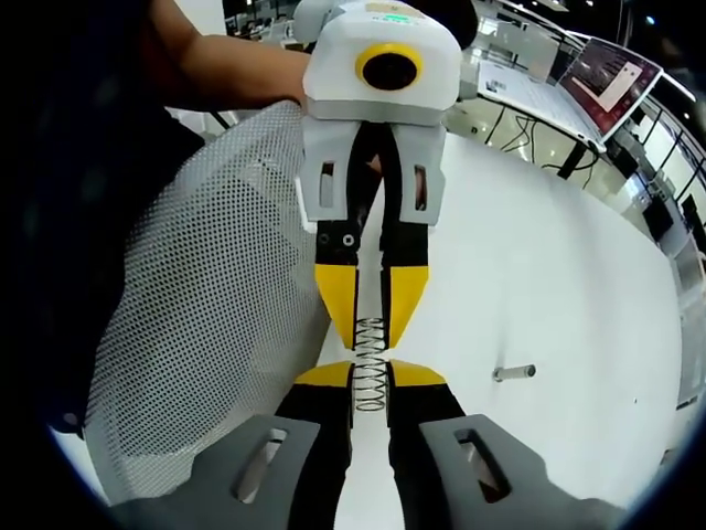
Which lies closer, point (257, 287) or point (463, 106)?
point (257, 287)

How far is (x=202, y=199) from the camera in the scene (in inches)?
5.14

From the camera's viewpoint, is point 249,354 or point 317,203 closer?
point 317,203

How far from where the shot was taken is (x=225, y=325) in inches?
6.52

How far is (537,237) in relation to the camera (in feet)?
0.938

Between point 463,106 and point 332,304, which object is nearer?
point 332,304

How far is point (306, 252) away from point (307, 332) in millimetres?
86

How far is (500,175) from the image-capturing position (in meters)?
0.352

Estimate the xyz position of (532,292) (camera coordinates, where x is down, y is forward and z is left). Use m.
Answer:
(0.041, 0.244, -0.218)

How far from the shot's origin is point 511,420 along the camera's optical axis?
17.0 cm

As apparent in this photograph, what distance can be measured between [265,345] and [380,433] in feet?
0.454

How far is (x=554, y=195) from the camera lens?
340 millimetres

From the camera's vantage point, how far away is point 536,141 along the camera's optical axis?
75.78 inches

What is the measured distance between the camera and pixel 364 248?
27.2 cm

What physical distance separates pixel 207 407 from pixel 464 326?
262 mm

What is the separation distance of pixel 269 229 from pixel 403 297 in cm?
13.0

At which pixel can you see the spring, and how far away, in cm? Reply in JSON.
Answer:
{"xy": [371, 364], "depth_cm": 12.0}

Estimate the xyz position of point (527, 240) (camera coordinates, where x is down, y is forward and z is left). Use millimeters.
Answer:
(-29, 284, -243)
